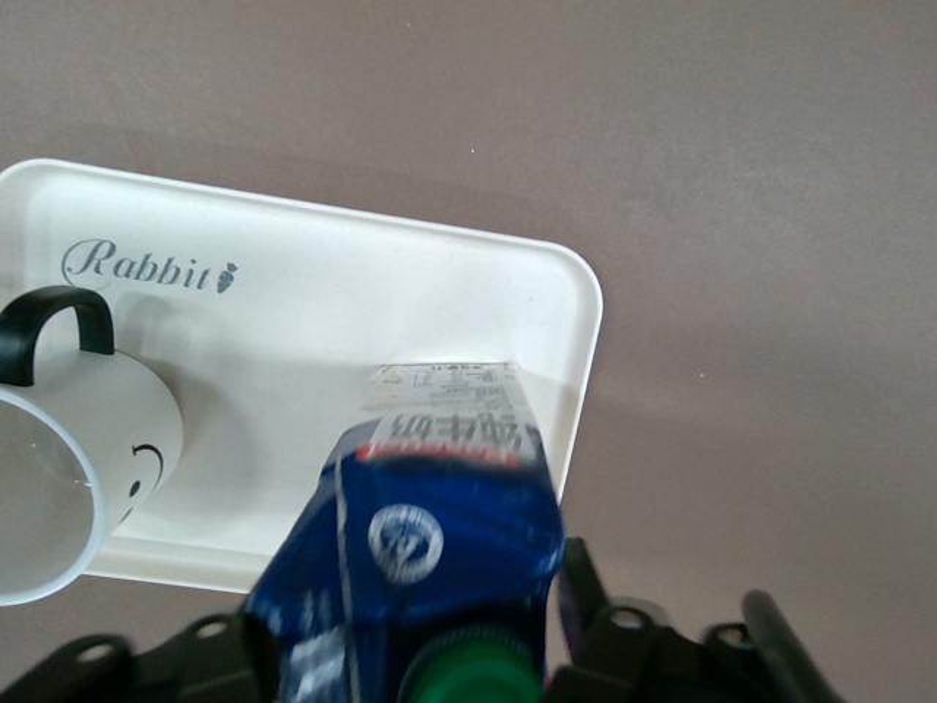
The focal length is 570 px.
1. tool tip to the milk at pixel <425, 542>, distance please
About 4.0 cm.
